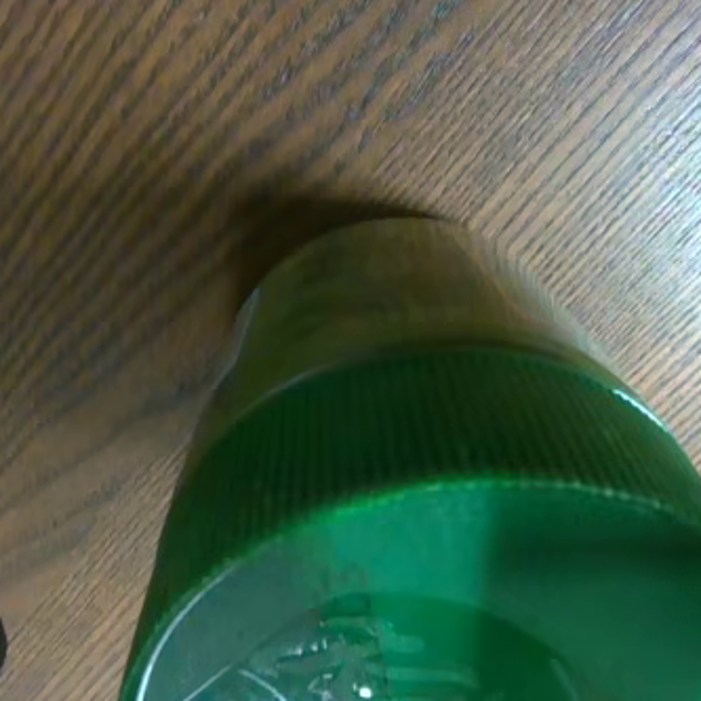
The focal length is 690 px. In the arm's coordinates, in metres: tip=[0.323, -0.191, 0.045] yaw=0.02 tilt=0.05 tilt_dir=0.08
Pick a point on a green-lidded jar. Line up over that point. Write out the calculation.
Green-lidded jar: at (462, 567)
Spot straight below the gripper: (353, 421)
Offset right in the image ≈ 0.008 m
Offset up in the image ≈ 0.033 m, ignoring height (the point only appears below the landing spot because of the viewpoint)
Image right, in the arm's axes = (cos(yaw), sin(yaw)) = (cos(0.02), sin(0.02)) = (1.000, 0.020)
Image up, in the arm's axes = (-sin(yaw), cos(yaw)) = (-0.020, 1.000)
Move = offset right × image right + offset up × image up = 0.008 × (1.000, 0.020) + 0.033 × (-0.020, 1.000) = (0.007, 0.033) m
New position = tip + move = (0.323, -0.191) + (0.007, 0.033) = (0.330, -0.158) m
Length of the move = √(0.007² + 0.033²) = 0.034 m
Lined up before moving (within 0.02 m)? 0.034 ≥ 0.02, so no
